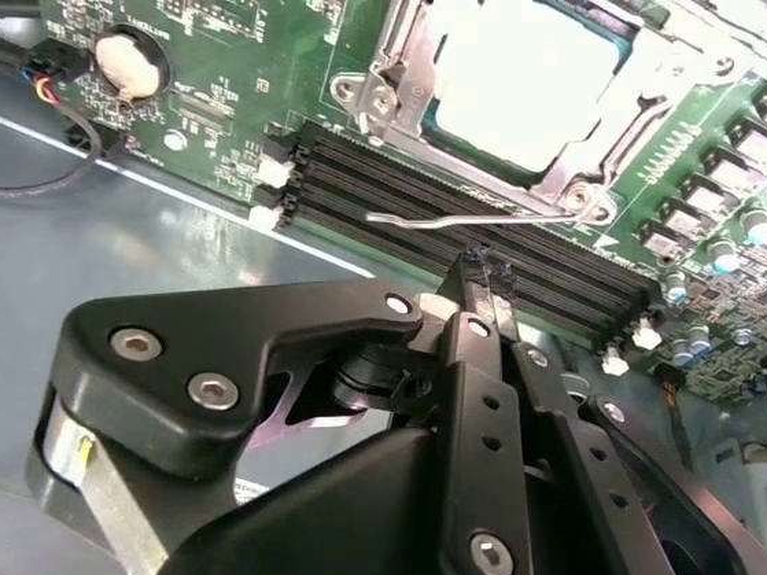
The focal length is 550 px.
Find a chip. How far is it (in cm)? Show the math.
Position in the image: (523, 70)
Edges: (446, 48), (594, 113)
Span in the image = sqrt((594 - 446)^2 + (113 - 48)^2) = 162 px
Real span: about 4.6 cm
Depth = focal length * real span / span in the image = 550 * 4.6 / 162 = 15.6 cm
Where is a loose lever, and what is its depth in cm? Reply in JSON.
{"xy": [461, 218], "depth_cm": 19.6}
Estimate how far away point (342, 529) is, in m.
0.07
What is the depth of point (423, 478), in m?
0.08
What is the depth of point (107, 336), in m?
0.07
